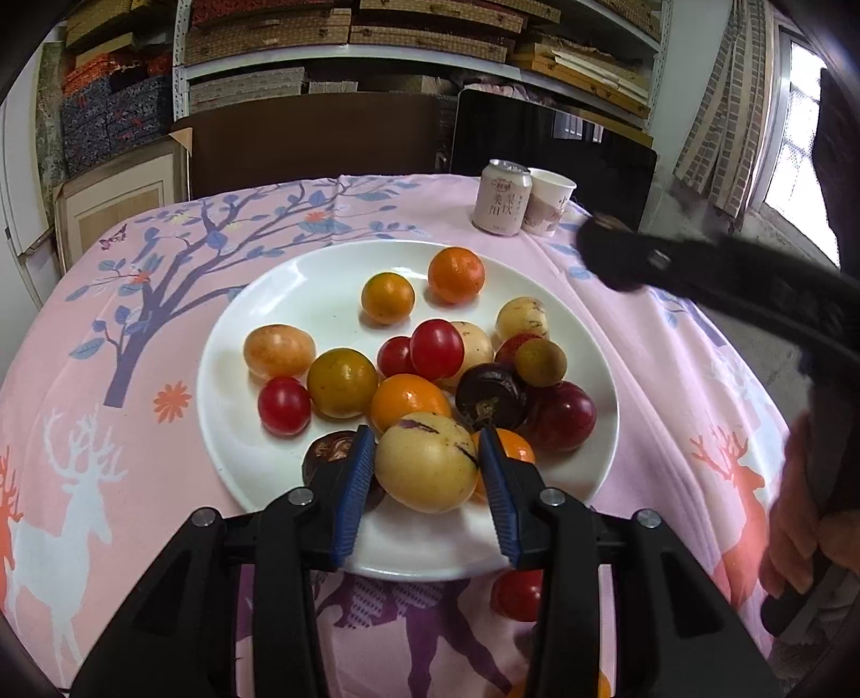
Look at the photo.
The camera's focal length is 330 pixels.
Is the 4 cm finger gap too small to fit the red tomato at (437, 352)?
=> no
From the camera's view, compared with the paper cup, is the white plate at (315, 291) right or left?
=> left
The pale yellow round fruit at (425, 464) is the target. Does the paper cup need to go farther from the camera or closer to it to reach it? Answer with one word.
=> closer
